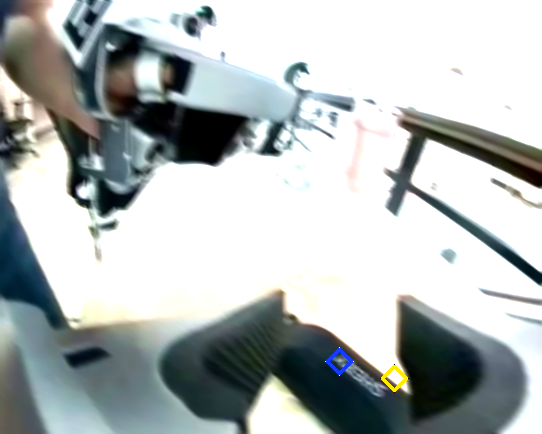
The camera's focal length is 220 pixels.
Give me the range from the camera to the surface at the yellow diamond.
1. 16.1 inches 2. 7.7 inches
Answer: 2
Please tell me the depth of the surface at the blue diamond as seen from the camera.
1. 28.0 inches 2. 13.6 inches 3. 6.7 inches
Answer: 3
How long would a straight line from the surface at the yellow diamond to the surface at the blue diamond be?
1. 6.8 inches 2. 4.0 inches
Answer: 2
